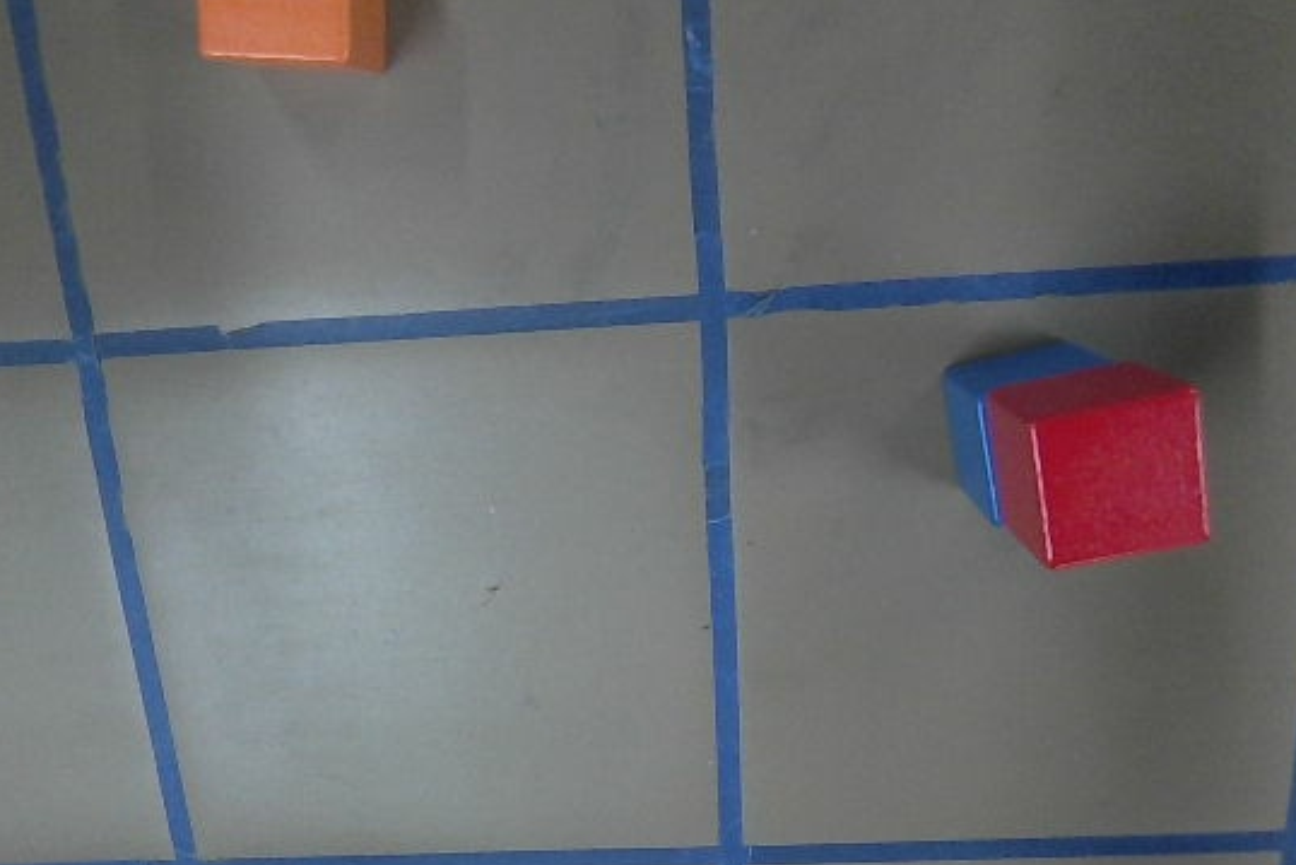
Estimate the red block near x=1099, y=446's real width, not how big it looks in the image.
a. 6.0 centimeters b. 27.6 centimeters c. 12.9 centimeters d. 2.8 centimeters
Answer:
a. 6.0 centimeters
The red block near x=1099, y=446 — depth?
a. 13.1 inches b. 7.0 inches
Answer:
a. 13.1 inches
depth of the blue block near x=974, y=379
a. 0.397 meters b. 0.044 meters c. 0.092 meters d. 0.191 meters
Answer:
a. 0.397 meters
